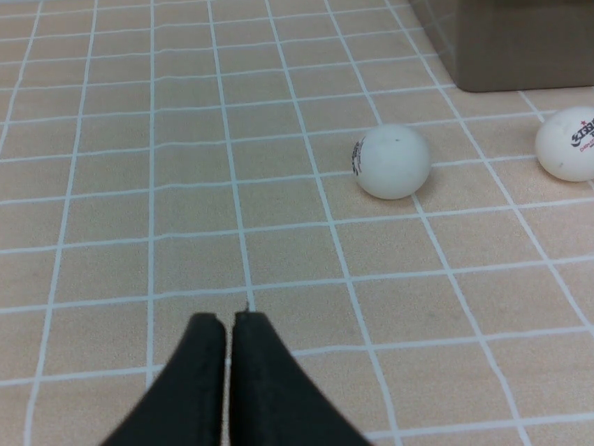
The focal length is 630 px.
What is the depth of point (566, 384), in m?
0.26
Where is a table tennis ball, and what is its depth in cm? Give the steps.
Position in the image: (390, 154)
Opposite edges: (352, 162), (430, 162)
Span in pixels = 430 − 352 = 78 px
Real span ≈ 3.9 cm
Depth = focal length × real span / span in pixels = 630 × 3.9 / 78 = 31.5 cm
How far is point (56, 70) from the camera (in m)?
0.47
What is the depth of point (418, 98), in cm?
41.4
